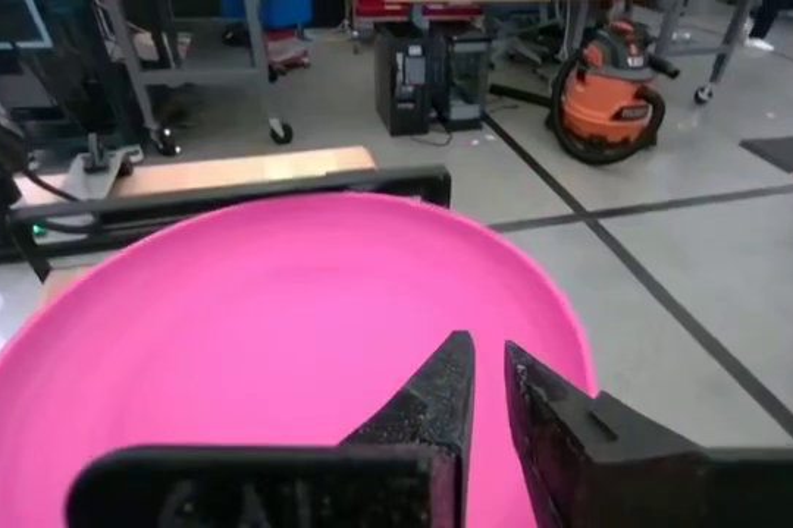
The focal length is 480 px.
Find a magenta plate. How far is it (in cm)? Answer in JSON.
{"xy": [248, 330], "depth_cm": 20.0}
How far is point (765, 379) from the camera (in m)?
1.476
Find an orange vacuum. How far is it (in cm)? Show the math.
Position in the image: (607, 104)
Opposite edges: (558, 73), (664, 111)
Apparent size = √((664 − 558)² + (111 − 73)²) = 113 px
Actual size ≈ 61.5 cm
Depth = focal length × actual size / apparent size = 480 × 61.5 / 113 = 261.2 cm
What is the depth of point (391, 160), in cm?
243.6
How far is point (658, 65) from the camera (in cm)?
248.3
